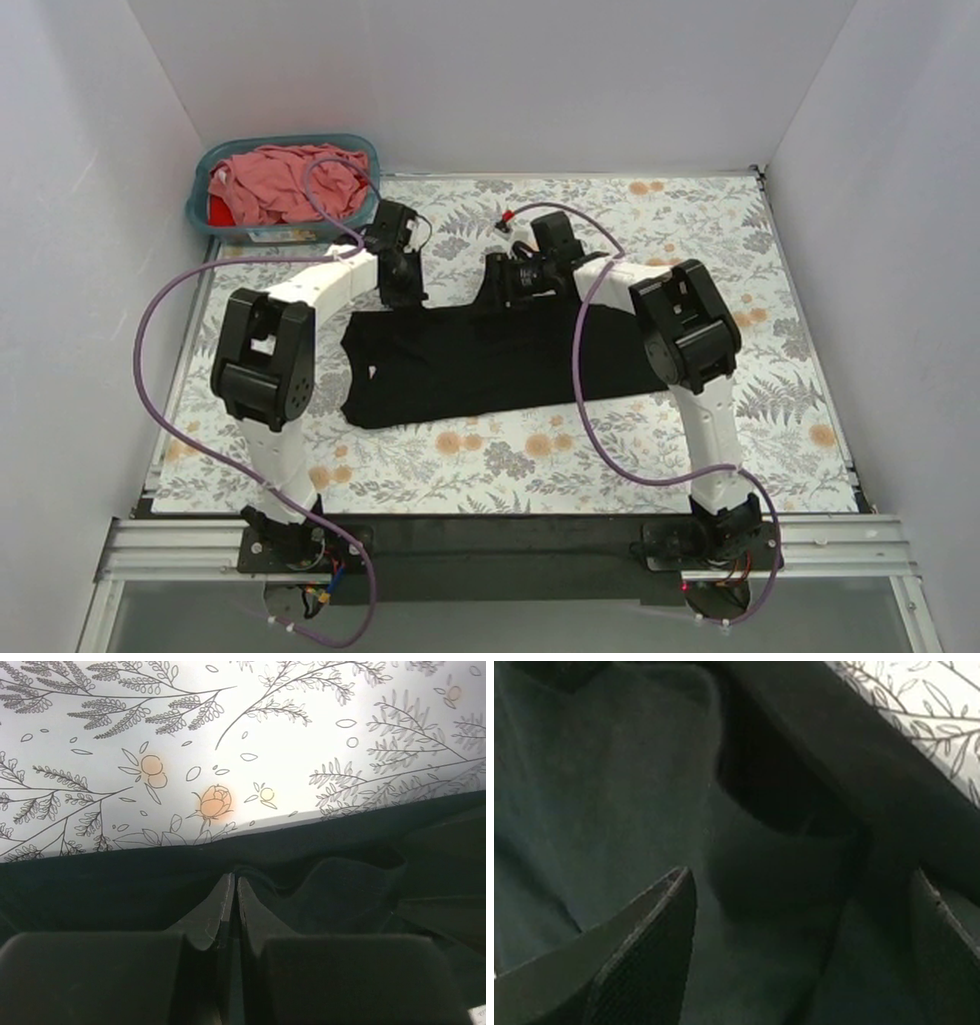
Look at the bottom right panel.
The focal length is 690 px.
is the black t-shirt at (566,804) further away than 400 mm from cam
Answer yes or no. no
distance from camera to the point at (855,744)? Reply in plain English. The point at (855,744) lies at roughly 148 mm from the camera.
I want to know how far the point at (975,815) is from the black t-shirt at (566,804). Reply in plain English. Between the point at (975,815) and the black t-shirt at (566,804), the distance is 157 mm.
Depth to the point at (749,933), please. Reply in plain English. The distance from the camera to the point at (749,933) comes out to 170 mm.
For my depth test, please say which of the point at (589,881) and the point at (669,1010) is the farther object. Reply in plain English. In this photo, of the point at (589,881) and the point at (669,1010), the more distant one is the point at (589,881).
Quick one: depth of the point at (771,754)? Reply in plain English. Seen from the camera, the point at (771,754) lies at a depth of 167 mm.
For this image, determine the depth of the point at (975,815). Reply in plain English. The point at (975,815) has a depth from the camera of 133 mm.
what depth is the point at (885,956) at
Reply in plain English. Measured from the camera, the point at (885,956) is 153 mm away.
